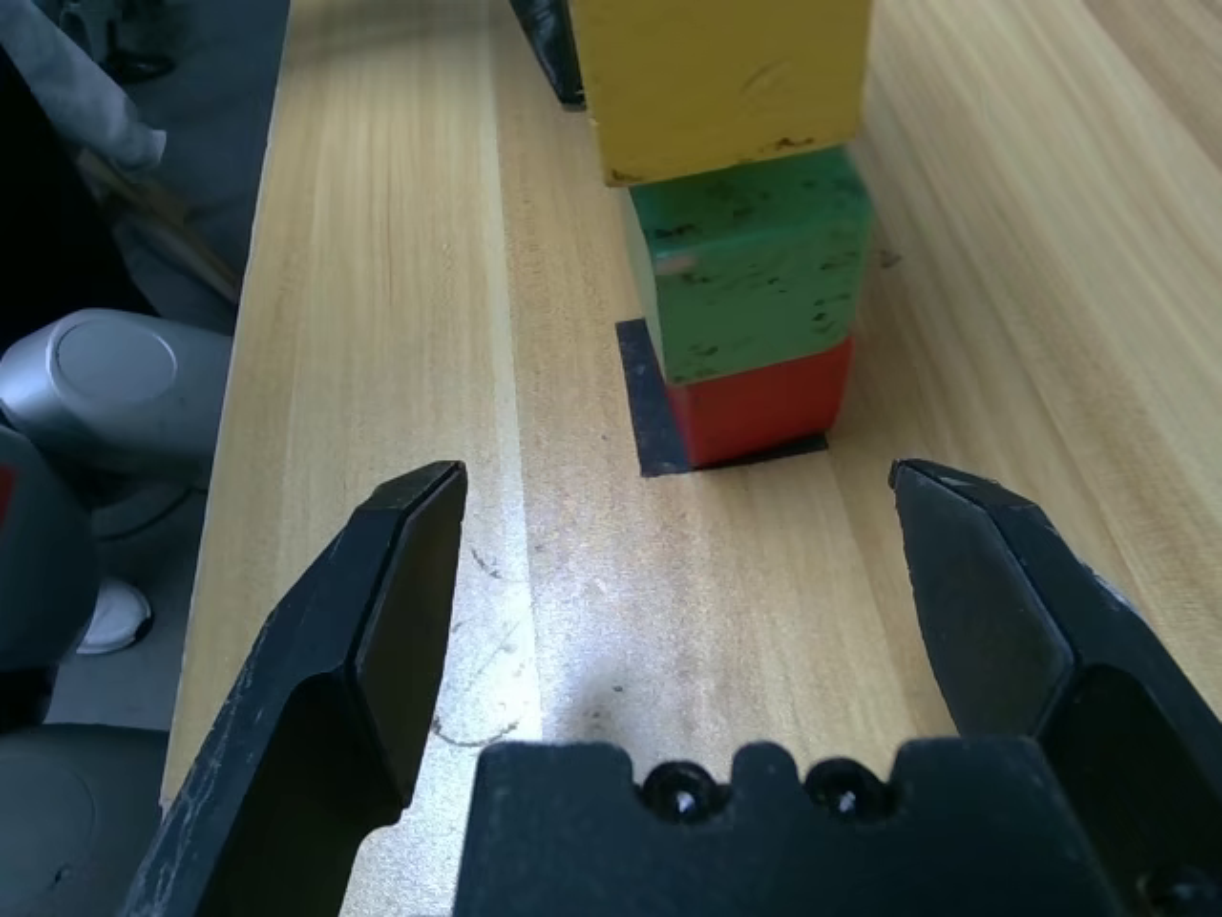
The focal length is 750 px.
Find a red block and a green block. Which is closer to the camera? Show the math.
Red block: pixel (758, 409), depth ≈ 18.2 cm
Green block: pixel (755, 258), depth ≈ 13.8 cm
Compare the depths: 13.8 < 18.2
Closer: green block
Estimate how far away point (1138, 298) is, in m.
0.206
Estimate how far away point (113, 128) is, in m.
1.087
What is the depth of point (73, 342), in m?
0.414
